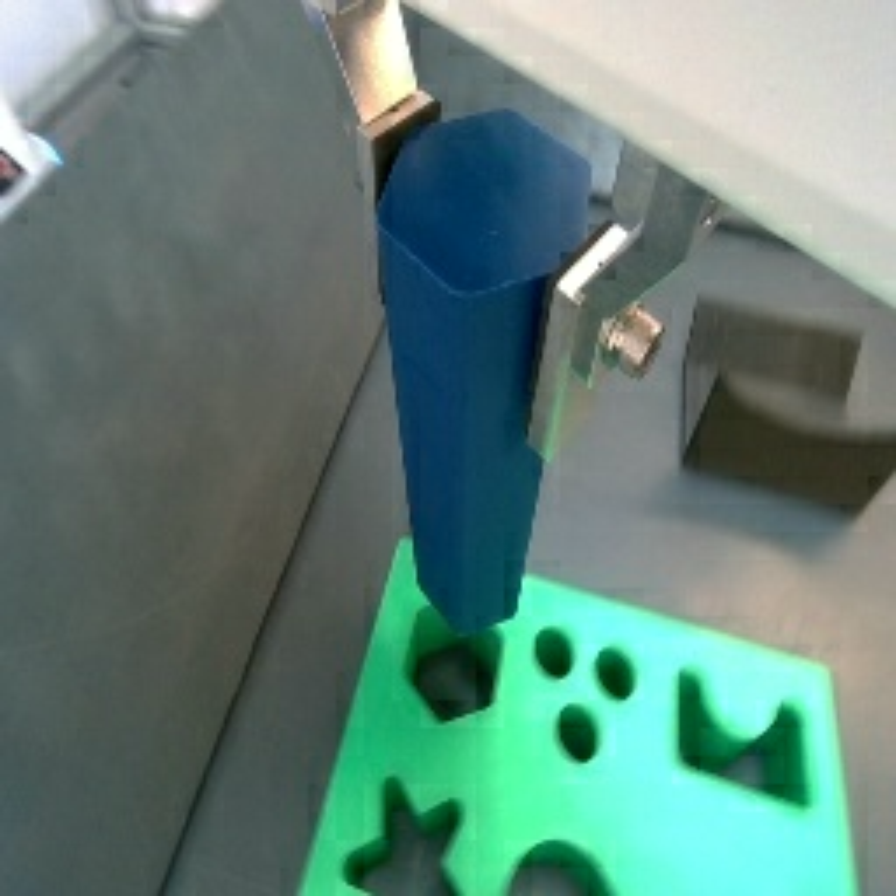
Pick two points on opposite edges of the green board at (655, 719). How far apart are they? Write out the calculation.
Physical size ≈ 23.9 cm
Opposite edges: (351, 719), (834, 719)
Size in pixels = 834 − 351 = 483 px
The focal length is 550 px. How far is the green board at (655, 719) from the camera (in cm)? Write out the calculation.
Depth = focal length × physical size ÷ size in pixels = 550 × 23.9 ÷ 483 = 27.2 cm
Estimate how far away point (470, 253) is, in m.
0.120
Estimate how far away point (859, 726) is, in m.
0.313
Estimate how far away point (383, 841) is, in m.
0.257
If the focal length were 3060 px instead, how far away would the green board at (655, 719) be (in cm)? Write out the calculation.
Depth = focal length × physical size ÷ size in pixels = 3060 × 23.9 ÷ 483 = 151.4 cm
